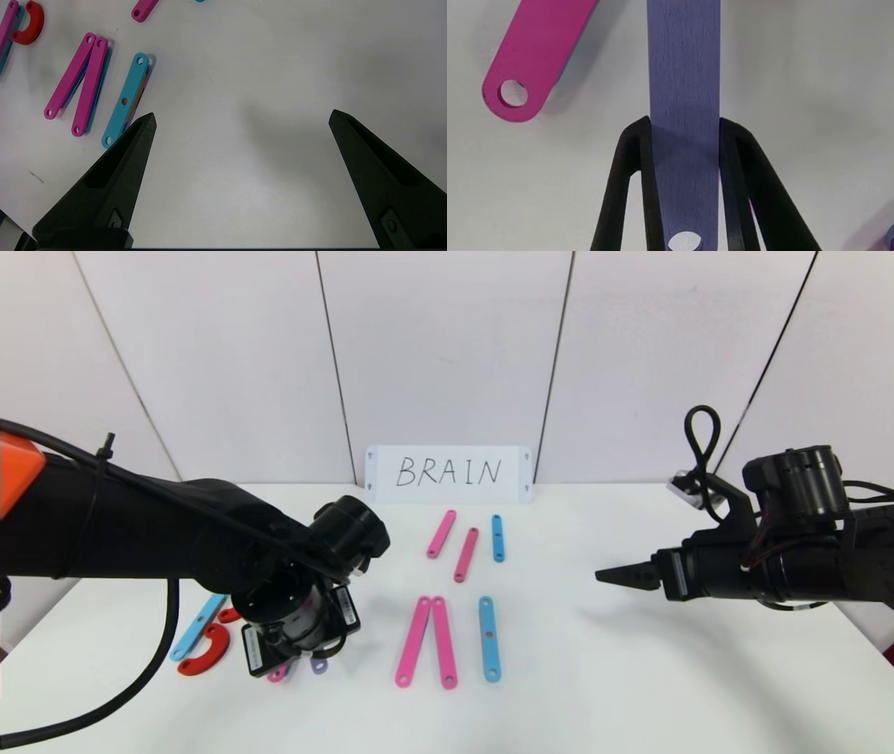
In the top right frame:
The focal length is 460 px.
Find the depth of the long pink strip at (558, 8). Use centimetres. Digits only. 14.0
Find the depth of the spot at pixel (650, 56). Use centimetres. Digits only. 11.7
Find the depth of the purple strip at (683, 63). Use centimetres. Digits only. 11.8
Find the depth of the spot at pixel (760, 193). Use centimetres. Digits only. 10.4
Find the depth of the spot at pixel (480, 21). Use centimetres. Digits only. 15.1
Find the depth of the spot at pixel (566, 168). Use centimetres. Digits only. 16.8
